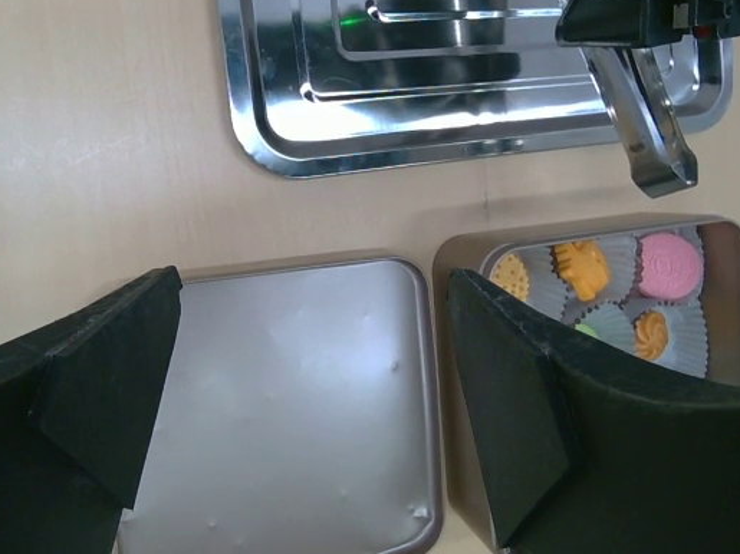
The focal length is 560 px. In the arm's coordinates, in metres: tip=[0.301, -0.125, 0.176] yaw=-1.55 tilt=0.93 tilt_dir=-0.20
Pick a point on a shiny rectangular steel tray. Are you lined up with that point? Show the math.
Shiny rectangular steel tray: at (392, 43)
Spot straight below the gripper: (240, 250)
Gap right in the image ≈ 0.086 m
Gap up in the image ≈ 0.117 m
Image right, in the arm's axes = (cos(yaw), sin(yaw)) = (cos(-1.55), sin(-1.55)) = (0.021, -1.000)
Image up, in the arm's axes = (-sin(yaw), cos(yaw)) = (1.000, 0.021)
Move = gap right * image right + gap up * image up = 0.086 * (0.021, -1.000) + 0.117 * (1.000, 0.021) = (0.119, -0.084) m
Target = tip + move = (0.301, -0.125) + (0.119, -0.084) = (0.420, -0.209) m
Distance to move = sqrt(0.119^2 + (-0.084)^2) = 0.146 m
Lined up (within 0.02 m)? 0.146 >= 0.02, so no
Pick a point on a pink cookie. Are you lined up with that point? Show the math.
Pink cookie: at (670, 260)
Spot straight below the gripper: (240, 250)
Gap right in the image ≈ 0.271 m
Gap up in the image ≈ -0.011 m
Image right, in the arm's axes = (cos(yaw), sin(yaw)) = (cos(-1.55), sin(-1.55)) = (0.021, -1.000)
Image up, in the arm's axes = (-sin(yaw), cos(yaw)) = (1.000, 0.021)
Move = gap right * image right + gap up * image up = 0.271 * (0.021, -1.000) + (-0.011) * (1.000, 0.021) = (-0.005, -0.271) m
Target = tip + move = (0.301, -0.125) + (-0.005, -0.271) = (0.296, -0.396) m
Distance to move = sqrt((-0.005)^2 + (-0.271)^2) = 0.271 m
Lined up (within 0.02 m)? 0.271 >= 0.02, so no
